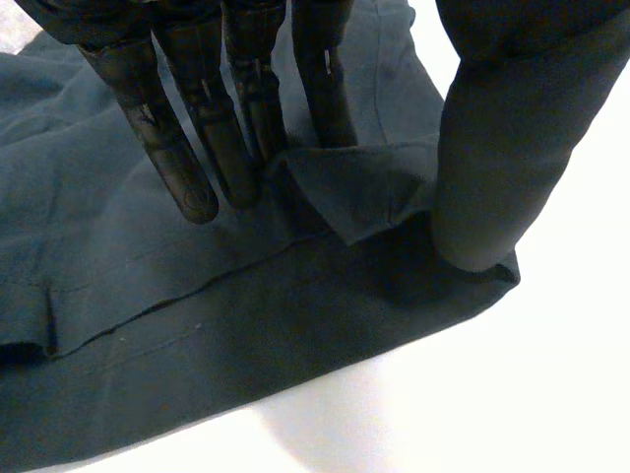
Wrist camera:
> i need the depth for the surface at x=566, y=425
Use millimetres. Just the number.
198
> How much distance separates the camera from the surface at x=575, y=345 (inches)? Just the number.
8.3
